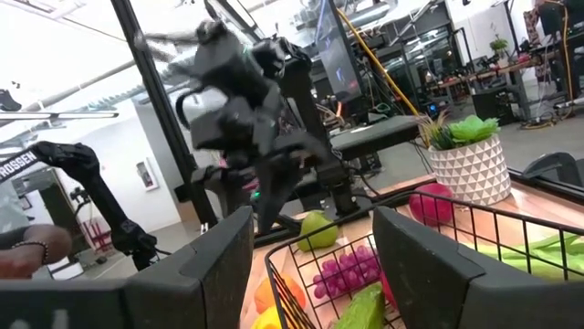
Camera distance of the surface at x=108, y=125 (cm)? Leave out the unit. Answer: 436.0
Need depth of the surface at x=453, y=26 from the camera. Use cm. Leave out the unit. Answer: 470.4
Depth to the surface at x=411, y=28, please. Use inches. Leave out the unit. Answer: 189.9
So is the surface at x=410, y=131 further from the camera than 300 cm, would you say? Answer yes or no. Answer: no
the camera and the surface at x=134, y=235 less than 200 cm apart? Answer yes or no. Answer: yes
